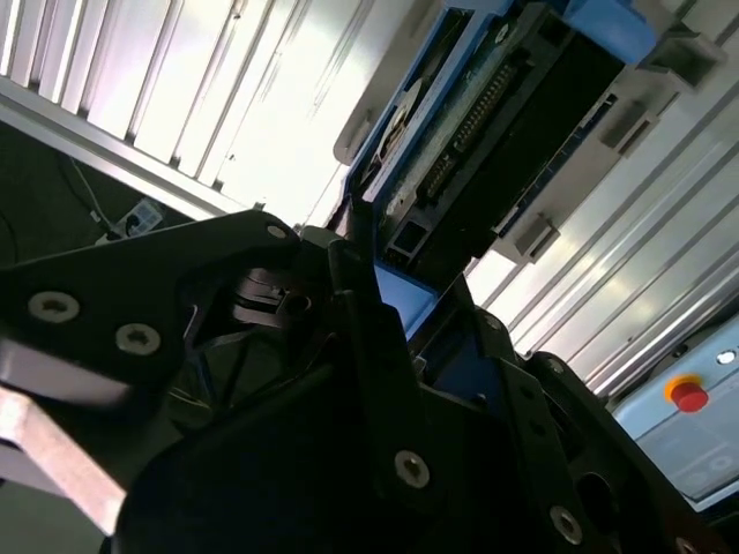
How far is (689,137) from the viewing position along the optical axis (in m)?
0.376

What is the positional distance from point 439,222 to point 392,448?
7.4 centimetres

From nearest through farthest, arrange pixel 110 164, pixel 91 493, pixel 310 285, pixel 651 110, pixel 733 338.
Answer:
pixel 91 493 → pixel 310 285 → pixel 651 110 → pixel 110 164 → pixel 733 338

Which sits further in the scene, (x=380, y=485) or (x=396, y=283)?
(x=396, y=283)

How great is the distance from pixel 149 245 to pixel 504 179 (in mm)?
86

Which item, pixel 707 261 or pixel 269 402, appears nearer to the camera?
pixel 269 402

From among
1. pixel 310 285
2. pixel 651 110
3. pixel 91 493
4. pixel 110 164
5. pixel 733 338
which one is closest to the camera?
pixel 91 493

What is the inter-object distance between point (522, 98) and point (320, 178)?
0.301m

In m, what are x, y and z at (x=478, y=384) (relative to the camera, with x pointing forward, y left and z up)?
(0.108, -0.026, -0.026)

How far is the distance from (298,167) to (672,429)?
480mm

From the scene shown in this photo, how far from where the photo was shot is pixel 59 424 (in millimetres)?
63

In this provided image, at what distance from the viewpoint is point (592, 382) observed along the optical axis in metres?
0.508

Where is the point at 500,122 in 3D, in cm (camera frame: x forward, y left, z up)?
(11.5, -3.3, 3.8)

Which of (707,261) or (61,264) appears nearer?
(61,264)

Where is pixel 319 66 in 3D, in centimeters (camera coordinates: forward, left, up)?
(35.4, 3.8, 16.1)

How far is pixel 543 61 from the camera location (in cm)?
10.7

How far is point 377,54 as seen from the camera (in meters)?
0.348

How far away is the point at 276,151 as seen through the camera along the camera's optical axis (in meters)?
0.388

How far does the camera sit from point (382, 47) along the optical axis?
0.346 meters

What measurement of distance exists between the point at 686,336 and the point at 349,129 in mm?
404

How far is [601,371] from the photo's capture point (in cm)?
50.1

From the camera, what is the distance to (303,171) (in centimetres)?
39.6

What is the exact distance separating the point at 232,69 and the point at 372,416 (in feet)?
1.161
